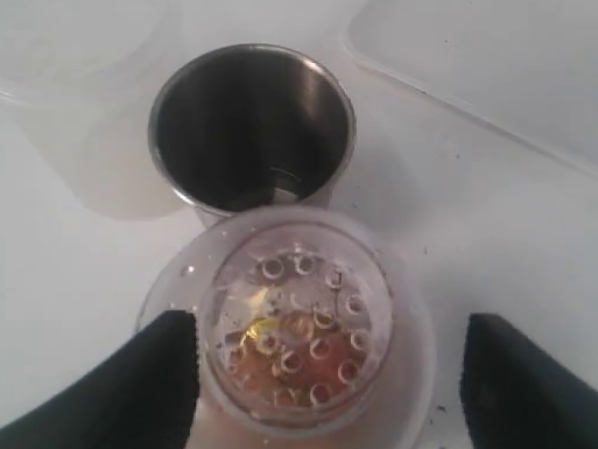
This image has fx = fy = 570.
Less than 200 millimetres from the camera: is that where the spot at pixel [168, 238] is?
No
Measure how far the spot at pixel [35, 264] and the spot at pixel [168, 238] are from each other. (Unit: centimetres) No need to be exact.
Approx. 8 centimetres
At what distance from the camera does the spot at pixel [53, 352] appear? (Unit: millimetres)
Approx. 324 millimetres
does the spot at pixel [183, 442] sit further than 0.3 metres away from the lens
No
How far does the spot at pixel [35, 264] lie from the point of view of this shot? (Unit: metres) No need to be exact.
Approx. 0.35 metres
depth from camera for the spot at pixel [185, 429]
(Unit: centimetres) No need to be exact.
Approx. 11 centimetres
